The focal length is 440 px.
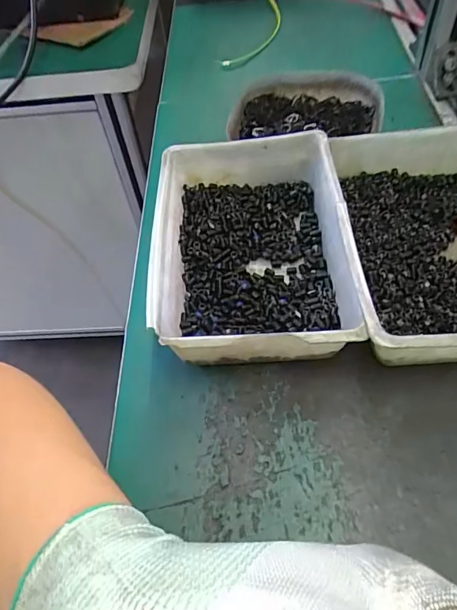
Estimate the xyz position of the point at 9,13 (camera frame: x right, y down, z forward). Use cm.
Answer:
(-29.5, -39.3, 59.5)

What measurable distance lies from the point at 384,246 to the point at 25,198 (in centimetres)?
61.2

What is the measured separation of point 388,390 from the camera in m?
0.29

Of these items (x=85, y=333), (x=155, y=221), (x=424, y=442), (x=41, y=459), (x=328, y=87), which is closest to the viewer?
(x=41, y=459)

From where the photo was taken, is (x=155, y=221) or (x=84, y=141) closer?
(x=155, y=221)

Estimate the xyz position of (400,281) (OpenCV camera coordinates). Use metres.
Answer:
(0.122, -0.017, 0.313)

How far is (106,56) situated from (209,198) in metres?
0.34

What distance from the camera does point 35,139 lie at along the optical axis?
0.65 m

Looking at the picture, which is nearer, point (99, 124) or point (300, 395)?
point (300, 395)

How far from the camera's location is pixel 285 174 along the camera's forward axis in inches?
15.61

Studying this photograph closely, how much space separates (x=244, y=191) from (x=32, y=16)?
42.8cm

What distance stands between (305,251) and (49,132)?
18.49 inches

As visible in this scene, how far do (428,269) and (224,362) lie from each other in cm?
16.4

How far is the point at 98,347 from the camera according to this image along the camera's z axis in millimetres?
1112

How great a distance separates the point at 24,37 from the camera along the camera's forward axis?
1.993ft

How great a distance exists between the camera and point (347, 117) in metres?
0.44

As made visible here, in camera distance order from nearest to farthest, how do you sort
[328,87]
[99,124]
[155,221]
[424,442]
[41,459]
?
[41,459] < [424,442] < [155,221] < [328,87] < [99,124]

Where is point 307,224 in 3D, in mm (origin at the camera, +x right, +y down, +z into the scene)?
(67, -68, 371)

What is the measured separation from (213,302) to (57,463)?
0.529 feet

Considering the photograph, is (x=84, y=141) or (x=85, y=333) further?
(x=85, y=333)

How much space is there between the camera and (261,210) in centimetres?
38.2

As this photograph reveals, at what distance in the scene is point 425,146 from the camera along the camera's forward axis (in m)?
0.36

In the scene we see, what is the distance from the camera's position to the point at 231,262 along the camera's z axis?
13.87 inches
